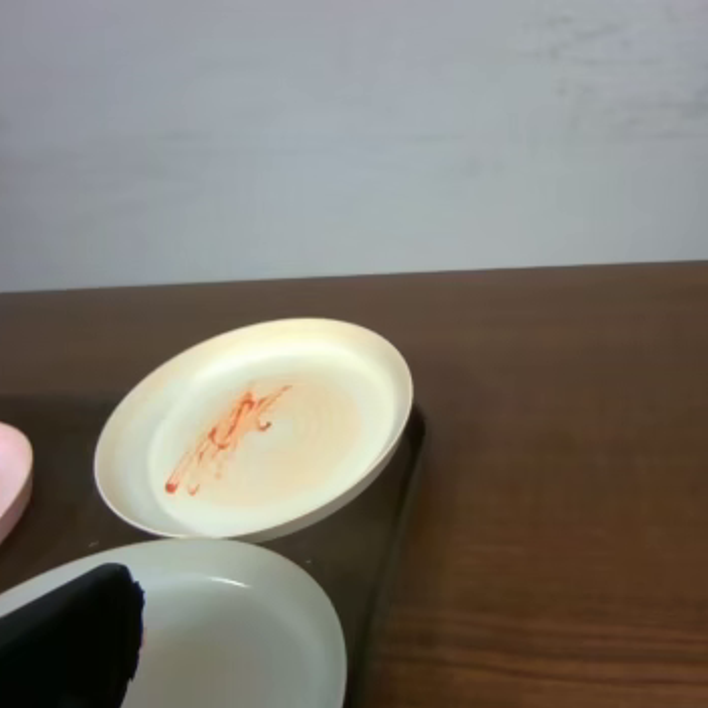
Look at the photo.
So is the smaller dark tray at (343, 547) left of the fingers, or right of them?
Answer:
left
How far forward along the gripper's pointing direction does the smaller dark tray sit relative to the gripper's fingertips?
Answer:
18.9 centimetres
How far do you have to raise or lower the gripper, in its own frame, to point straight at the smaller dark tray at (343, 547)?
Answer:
15.2 centimetres down
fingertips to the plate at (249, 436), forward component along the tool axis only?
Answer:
27.5 centimetres
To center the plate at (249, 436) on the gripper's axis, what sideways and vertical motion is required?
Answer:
12.5 centimetres to the left and 13.9 centimetres down
